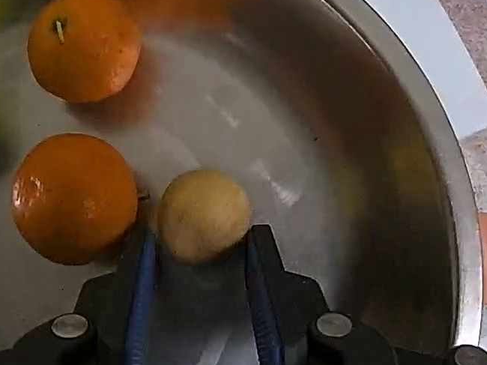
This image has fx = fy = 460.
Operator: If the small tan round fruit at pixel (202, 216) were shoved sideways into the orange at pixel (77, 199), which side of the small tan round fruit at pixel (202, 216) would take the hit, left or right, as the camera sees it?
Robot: Left
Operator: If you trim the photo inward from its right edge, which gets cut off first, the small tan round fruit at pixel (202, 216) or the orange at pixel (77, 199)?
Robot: The small tan round fruit
